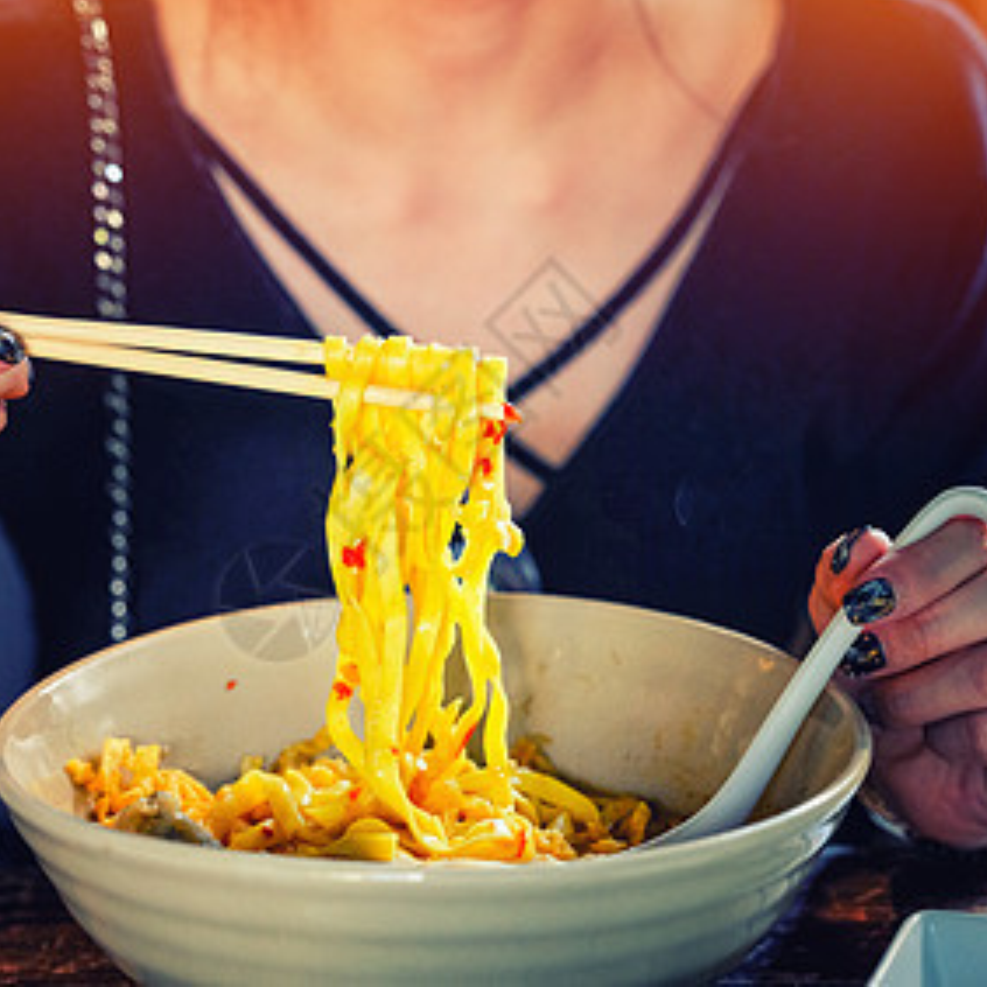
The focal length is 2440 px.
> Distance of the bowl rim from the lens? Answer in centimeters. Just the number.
51.3
